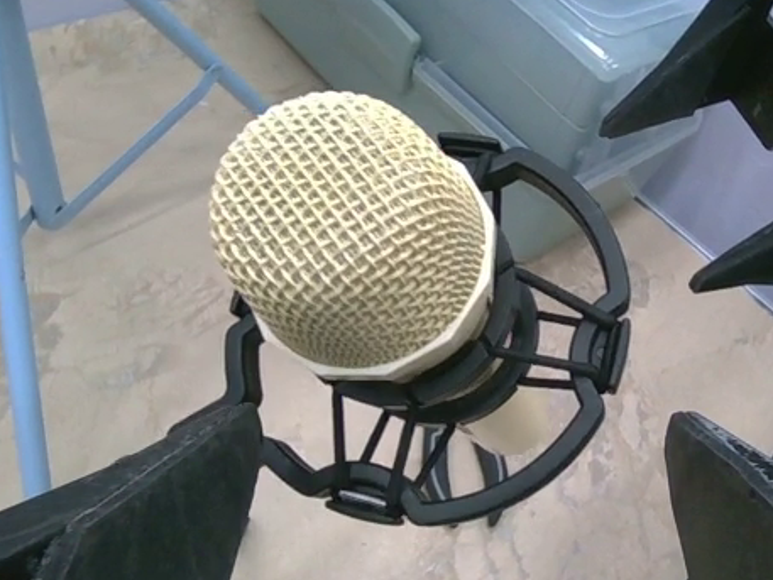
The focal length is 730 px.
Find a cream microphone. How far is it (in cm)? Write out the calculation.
Position in the image: (352, 218)
Opposite edges: (274, 105), (434, 364)
Size in the image = sqrt((434 - 274)**2 + (364 - 105)**2) = 304 px
True size ~ 5.4 cm
Depth = focal length * true size / size in the image = 730 * 5.4 / 304 = 13.0 cm
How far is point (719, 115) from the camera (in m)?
0.704
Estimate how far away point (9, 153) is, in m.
0.341
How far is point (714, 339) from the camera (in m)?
0.663
